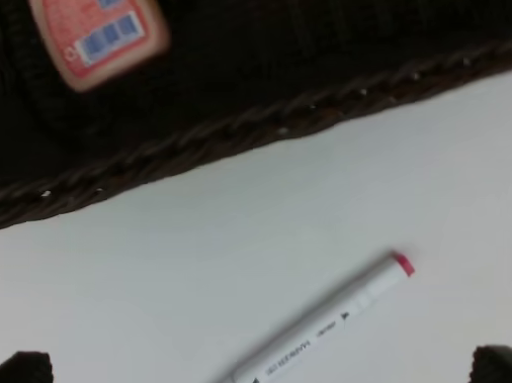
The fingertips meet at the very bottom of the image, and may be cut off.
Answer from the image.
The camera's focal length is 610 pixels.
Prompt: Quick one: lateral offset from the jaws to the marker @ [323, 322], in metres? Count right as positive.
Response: +0.040

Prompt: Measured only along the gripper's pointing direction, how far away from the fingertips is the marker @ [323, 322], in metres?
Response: 0.173

